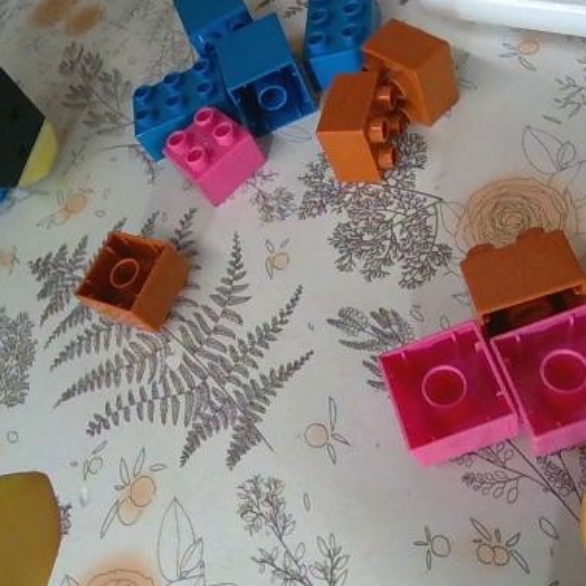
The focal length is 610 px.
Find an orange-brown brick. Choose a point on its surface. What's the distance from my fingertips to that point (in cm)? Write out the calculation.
Where the fingertips would meet: at (320, 500), depth ≈ 9.3 cm
Orange-brown brick: at (134, 281), depth ≈ 23.7 cm
Forward = object depth - fingertip depth = 23.7 - 9.3 = 14.4 cm
Right of the fingertips ≈ -7.1 cm
Down from the fingertips ≈ -3.1 cm
Distance = sqrt(forward^2 + right^2 + down^2) = sqrt(14.4^2 + (-7.1)^2 + (-3.1)^2) = 16.4 cm
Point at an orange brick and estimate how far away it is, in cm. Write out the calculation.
Pixel: (403, 51)
Opposite edges: (383, 27), (449, 107)
Apparent size = sqrt((449 - 383)^2 + (107 - 27)^2) = 104 px
Actual size ≈ 4.2 cm
Depth = focal length * actual size / apparent size = 610 * 4.2 / 104 = 24.6 cm
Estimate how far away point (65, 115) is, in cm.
34.7
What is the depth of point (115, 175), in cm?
30.5
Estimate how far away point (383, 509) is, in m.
0.18
